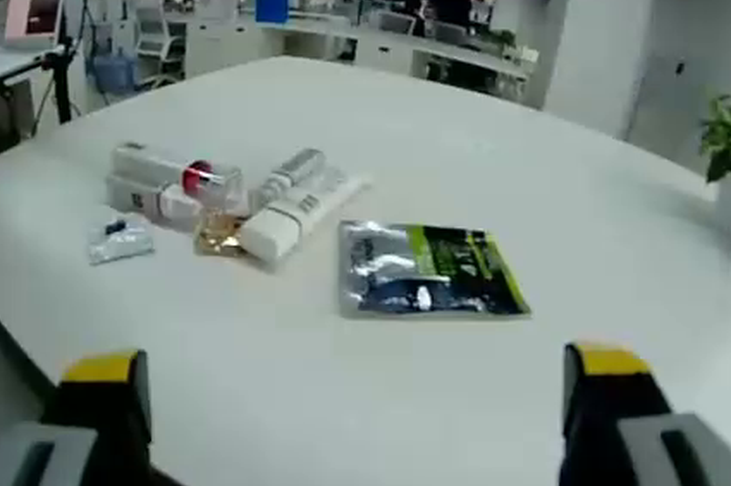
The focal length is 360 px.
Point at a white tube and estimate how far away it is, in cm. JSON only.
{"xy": [276, 229], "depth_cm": 28.0}
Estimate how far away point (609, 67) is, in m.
2.061
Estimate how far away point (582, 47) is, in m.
2.069
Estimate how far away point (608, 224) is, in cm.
41.7
